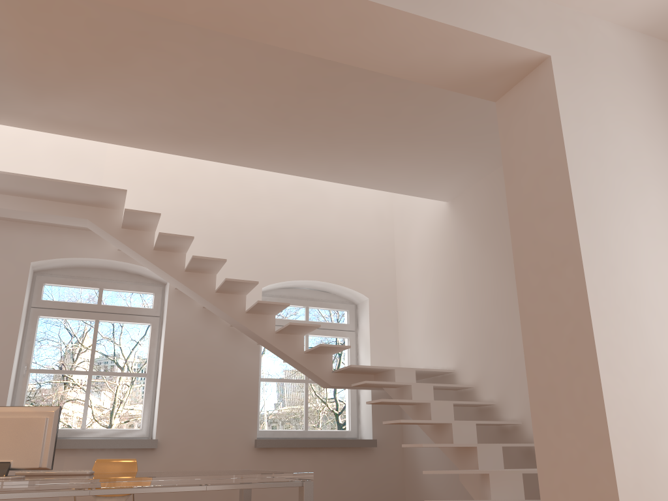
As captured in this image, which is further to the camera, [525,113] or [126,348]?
[126,348]

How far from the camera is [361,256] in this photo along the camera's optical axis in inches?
275

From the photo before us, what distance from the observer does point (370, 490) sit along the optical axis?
6.15 m

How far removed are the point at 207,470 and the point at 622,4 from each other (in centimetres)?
434

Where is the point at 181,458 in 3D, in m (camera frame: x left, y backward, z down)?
(1.46, -5.54, 2.00)

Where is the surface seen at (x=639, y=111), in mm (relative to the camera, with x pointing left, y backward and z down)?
(-1807, -3420, -823)

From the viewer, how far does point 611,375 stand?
271 cm

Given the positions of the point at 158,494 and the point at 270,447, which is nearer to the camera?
the point at 158,494

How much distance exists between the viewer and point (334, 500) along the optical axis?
5.97m

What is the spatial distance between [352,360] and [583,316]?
14.1ft

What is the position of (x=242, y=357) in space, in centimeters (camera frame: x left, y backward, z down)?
(96, -606, 112)

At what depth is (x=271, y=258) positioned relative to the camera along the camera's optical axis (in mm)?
6531

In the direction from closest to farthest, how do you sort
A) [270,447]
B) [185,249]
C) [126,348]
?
[185,249] < [270,447] < [126,348]

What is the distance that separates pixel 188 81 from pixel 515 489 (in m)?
3.63

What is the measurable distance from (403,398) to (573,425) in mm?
2548

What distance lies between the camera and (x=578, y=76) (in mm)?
3302

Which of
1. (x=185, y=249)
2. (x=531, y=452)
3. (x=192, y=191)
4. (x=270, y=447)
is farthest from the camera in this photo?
(x=192, y=191)

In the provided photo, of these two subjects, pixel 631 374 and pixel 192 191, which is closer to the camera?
pixel 631 374

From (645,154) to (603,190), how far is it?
0.48 metres

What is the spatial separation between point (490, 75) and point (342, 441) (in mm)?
4151

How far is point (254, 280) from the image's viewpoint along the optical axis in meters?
6.38

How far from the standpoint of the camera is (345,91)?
4.25 m

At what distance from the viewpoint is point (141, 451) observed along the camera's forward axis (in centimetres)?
543
